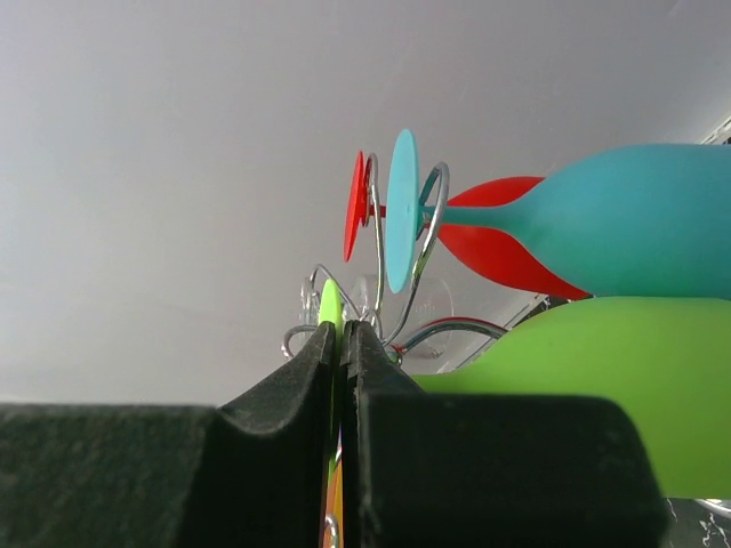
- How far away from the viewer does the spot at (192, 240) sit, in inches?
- approx. 23.7 inches
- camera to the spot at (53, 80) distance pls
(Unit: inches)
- approx. 17.1 inches
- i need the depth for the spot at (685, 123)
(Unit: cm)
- approx. 44.7 centimeters
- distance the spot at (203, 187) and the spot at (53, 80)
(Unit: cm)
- approx. 17.3 centimeters
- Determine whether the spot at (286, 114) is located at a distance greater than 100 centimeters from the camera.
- no
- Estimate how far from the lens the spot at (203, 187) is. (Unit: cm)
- approx. 53.4 centimeters
